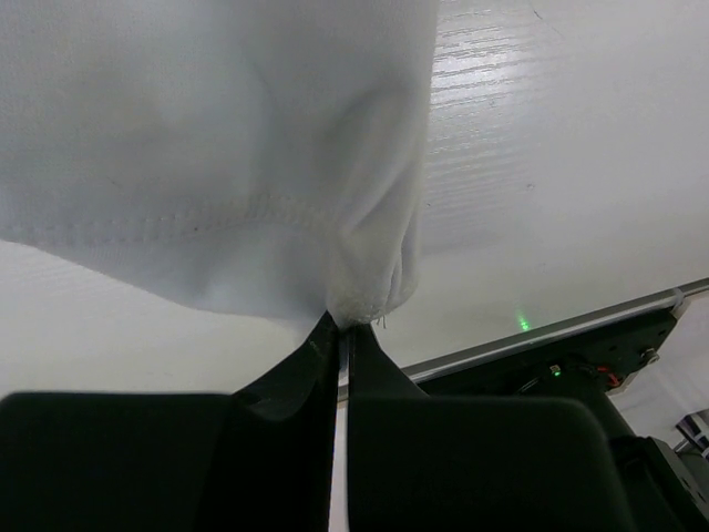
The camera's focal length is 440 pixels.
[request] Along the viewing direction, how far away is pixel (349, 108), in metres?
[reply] Around 0.139 metres
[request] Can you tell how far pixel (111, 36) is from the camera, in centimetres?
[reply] Around 11.3 centimetres
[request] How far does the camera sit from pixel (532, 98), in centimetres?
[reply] Around 15.9 centimetres
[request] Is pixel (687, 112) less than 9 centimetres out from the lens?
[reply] No
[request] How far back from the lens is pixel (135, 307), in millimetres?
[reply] Around 174 millimetres
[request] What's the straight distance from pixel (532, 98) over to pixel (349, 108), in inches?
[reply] Around 2.8 inches
